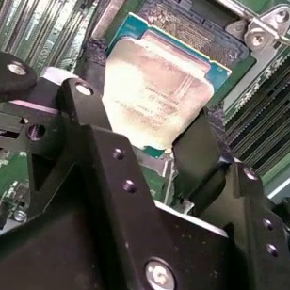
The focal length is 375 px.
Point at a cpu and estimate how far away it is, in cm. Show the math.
Location: (157, 91)
Endpoints: (106, 61), (195, 115)
Apparent size = sqrt((195 - 106)^2 + (115 - 61)^2) = 104 px
True size: about 4.2 cm
Distance from the camera = focal length * true size / apparent size = 375 * 4.2 / 104 = 15.1 cm
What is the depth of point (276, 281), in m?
0.075
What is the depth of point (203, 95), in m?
0.145
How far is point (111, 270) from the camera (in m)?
0.063
